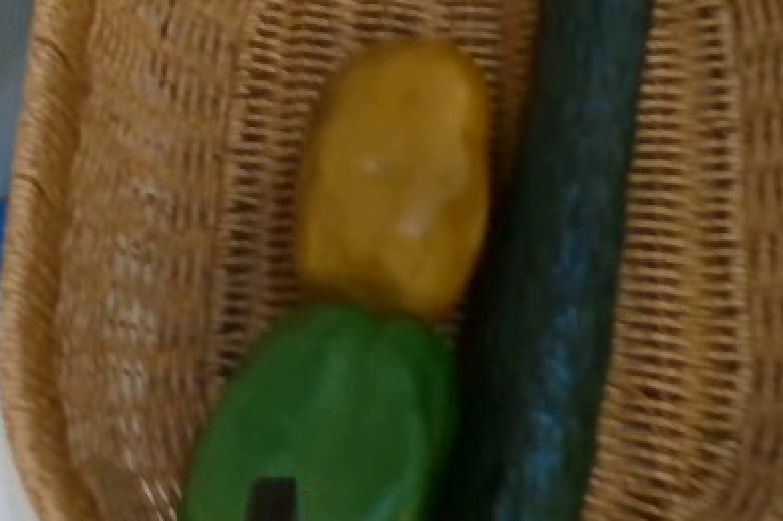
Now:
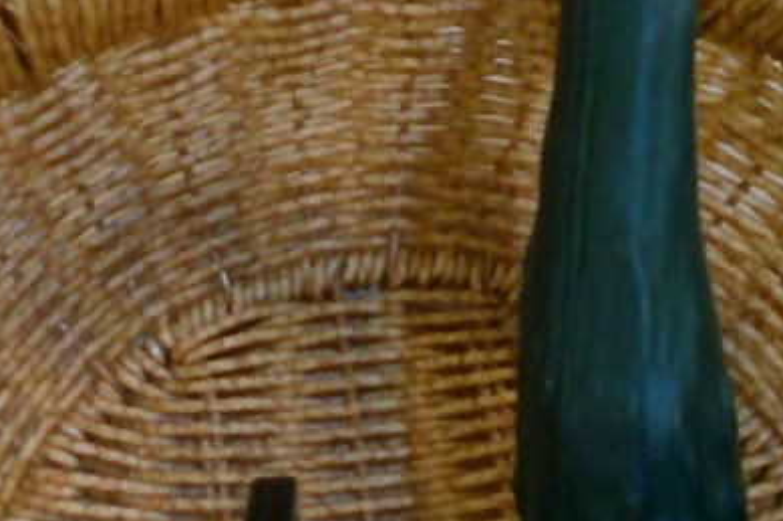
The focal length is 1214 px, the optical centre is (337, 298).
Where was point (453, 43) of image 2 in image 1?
out of view
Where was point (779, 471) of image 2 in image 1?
out of view
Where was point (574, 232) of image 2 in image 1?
out of view
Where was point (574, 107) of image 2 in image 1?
out of view
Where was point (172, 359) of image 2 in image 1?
out of view
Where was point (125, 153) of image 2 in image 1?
out of view
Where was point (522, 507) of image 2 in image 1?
out of view
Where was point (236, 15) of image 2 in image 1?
out of view
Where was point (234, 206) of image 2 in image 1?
out of view
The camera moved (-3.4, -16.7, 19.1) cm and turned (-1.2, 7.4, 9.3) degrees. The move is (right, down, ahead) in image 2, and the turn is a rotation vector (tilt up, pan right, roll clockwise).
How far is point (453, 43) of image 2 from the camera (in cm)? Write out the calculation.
In image 1: out of view, so can't triangulate
Depth by eye ≈ 22.7 cm
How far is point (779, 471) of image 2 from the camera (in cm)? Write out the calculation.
In image 1: out of view, so can't triangulate
Depth by eye ≈ 24.0 cm
